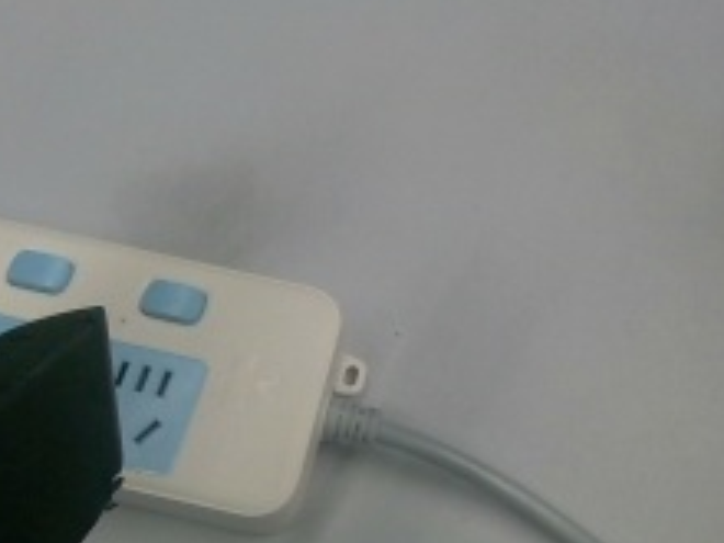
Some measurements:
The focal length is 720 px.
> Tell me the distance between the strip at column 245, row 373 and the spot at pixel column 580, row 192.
About 0.152 meters
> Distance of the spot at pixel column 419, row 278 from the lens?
About 0.258 meters
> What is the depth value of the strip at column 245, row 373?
About 0.209 meters
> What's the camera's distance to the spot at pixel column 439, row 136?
About 0.290 meters
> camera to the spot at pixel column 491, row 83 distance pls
About 0.305 meters
